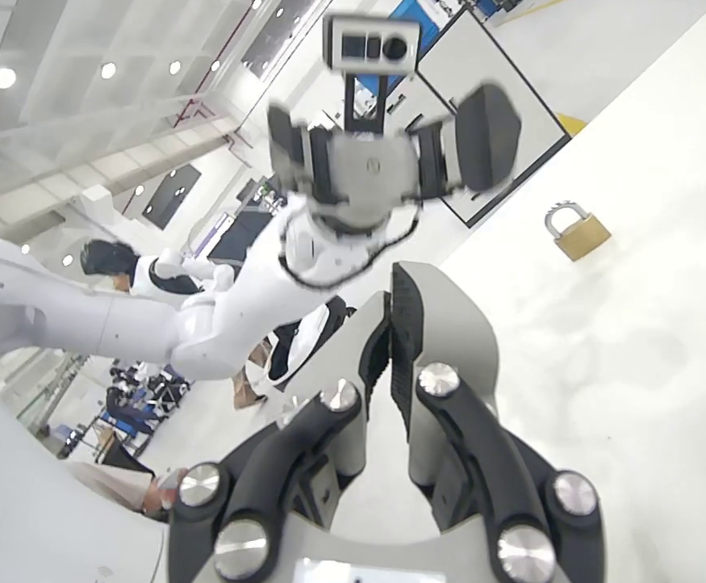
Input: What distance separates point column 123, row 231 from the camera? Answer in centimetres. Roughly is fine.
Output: 476 cm
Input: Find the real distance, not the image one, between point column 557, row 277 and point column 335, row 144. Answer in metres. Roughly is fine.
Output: 0.28 m
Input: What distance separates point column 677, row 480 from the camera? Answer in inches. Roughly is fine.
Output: 8 in
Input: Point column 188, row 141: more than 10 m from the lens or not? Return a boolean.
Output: False
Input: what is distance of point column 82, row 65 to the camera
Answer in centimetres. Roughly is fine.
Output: 411 cm
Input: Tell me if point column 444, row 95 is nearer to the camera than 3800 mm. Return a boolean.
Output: True
